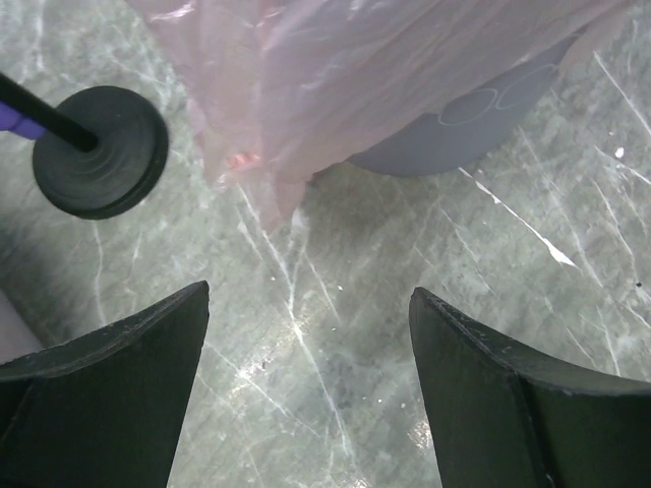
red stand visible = No.
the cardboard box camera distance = Can't see any cardboard box.
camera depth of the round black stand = 315 millimetres.
